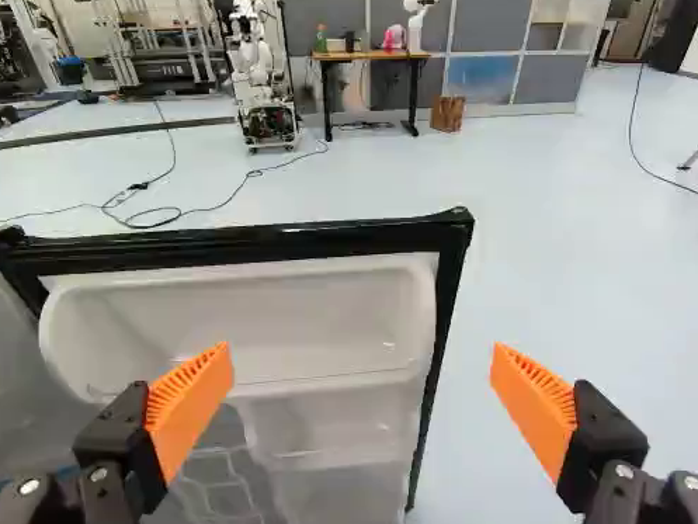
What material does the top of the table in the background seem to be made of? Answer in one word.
Wood
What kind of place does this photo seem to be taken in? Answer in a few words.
A robotics lab or workshop
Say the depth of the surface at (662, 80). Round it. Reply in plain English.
Looking through the camera, the surface at (662, 80) is about 18ft away.
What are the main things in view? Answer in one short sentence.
There is an open fridge door with white shelves, two orange gripper fingers, a table, a white robot and cables on a pale floor.
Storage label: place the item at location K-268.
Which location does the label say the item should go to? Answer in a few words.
Location K-268
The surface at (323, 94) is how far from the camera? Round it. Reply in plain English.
The camera is separated from the surface at (323, 94) by 11ft.
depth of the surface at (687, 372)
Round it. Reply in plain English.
The z-distance from the camera to the surface at (687, 372) is 3ft.
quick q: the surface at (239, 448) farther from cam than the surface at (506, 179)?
nope
